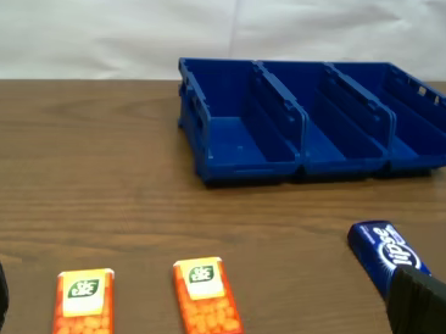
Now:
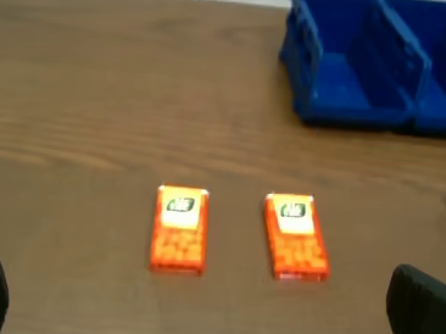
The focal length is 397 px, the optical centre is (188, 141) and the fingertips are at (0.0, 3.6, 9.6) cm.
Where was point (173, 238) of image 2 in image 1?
[77, 327]
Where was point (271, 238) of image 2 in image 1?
[182, 307]
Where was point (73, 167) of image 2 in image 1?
out of view
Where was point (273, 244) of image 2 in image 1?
[185, 313]
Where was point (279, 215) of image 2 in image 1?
[188, 281]
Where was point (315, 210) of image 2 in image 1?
[223, 270]
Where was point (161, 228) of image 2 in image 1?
[63, 319]
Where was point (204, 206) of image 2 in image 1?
[109, 286]
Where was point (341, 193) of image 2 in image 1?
[249, 248]
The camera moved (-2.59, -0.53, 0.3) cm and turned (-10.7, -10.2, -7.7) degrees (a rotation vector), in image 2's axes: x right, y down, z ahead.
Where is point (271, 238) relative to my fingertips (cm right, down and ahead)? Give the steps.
Same point in image 1: (182, 307)
Lens distortion: small
Without the rotation = (182, 307) rotated by (10.7, 10.2, 7.7) degrees = (235, 229)
Parallax in x = 235 - 271 = -36 px
Pixels from centre = 235 - 188 = 47 px
Depth = (focal length · move right - pixels from centre · move ahead) / parallax = (397 · (-2.59) - 47 · 0.3) / (-36) = (-1028.23 - 14.1) / (-36) = -1042.33 / (-36) = 29.0 cm
Right of the camera = (x - centre x) · depth / focal length = (271 - 188) · 29.0 / 397 = 6.1 cm
Down from the camera = (y - centre y) · depth / focal length = (238 - 141) · 29.0 / 397 = 7.1 cm
Offset = (right, down, depth) - fingertips = (6.1, 7.1, 29.0) - (0.0, 3.6, 9.6) = (6.1, 3.5, 19.4) cm
Between the fingers? no
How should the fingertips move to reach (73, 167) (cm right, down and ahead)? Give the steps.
Same point in image 1: out of view, so can't triangulate
Depth ≈ 32.9 cm
Right of the camera = (x - centre x) · depth / focal length = (73 - 188) · 32.9 / 397 = -9.5 cm
Down from the camera = (y - centre y) · depth / focal length = (167 - 141) · 32.9 / 397 = 2.2 cm
Offset = (right, down, depth) - fingertips = (-9.5, 2.2, 32.9) - (0.0, 3.6, 9.6) = (-9.5, -1.4, 23.3) cm
Between the fingers? no
